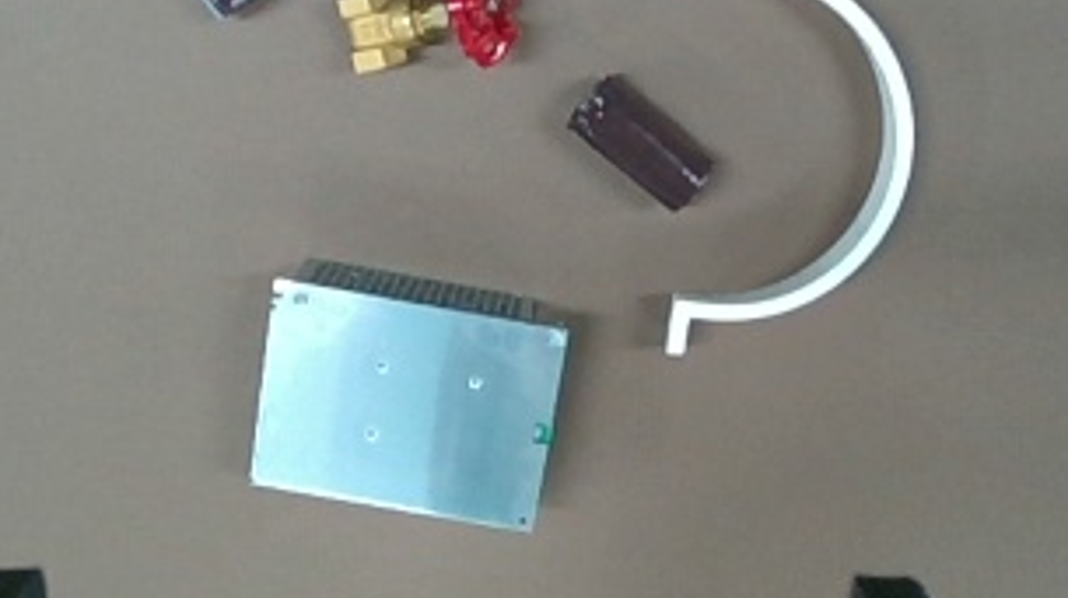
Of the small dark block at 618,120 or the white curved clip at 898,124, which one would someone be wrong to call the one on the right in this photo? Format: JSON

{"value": "the small dark block"}

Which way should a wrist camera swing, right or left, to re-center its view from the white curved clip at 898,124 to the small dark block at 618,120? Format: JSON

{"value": "left"}

